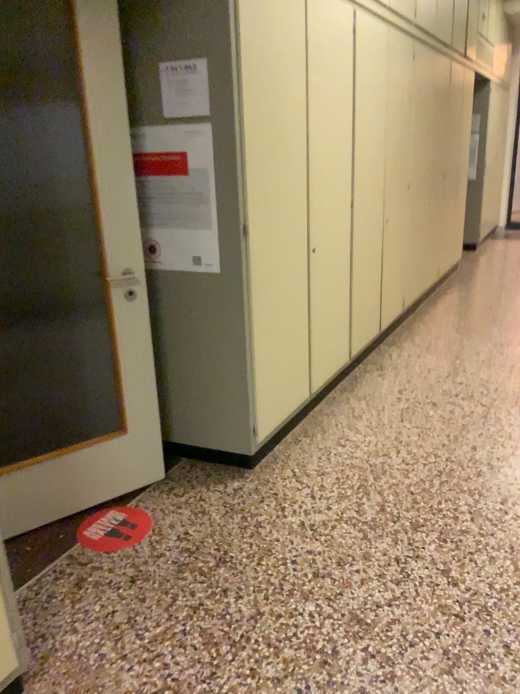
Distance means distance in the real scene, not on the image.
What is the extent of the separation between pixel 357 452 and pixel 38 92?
85.3 inches

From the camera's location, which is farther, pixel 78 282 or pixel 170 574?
pixel 78 282

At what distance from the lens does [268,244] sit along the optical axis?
2.59 m

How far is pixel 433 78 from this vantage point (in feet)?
15.8

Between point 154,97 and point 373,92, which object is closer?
point 154,97

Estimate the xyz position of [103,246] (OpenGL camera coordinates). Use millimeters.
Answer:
(-603, 358, -2240)

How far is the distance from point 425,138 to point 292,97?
2.64m

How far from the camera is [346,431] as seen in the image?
9.99ft

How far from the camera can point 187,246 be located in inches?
96.8

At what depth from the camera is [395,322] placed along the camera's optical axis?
15.6 ft

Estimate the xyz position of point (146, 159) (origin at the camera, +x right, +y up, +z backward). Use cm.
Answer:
(-47, 74, -240)

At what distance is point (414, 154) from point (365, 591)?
11.9ft

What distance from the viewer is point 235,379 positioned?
101 inches

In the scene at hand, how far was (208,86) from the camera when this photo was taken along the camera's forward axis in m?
2.21

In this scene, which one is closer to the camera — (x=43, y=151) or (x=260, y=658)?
(x=260, y=658)

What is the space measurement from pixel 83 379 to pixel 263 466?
983 mm

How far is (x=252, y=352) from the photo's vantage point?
2.58 meters

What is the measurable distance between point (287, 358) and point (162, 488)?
87 cm

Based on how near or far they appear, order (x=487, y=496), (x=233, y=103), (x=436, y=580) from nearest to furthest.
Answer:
(x=436, y=580), (x=233, y=103), (x=487, y=496)

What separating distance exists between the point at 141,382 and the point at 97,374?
0.46 m

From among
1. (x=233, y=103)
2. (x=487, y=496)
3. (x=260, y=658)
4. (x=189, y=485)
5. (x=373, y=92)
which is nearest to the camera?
(x=260, y=658)

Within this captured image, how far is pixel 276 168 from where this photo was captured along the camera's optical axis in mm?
2559

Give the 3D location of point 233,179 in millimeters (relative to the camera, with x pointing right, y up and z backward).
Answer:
(-104, 640, -2312)
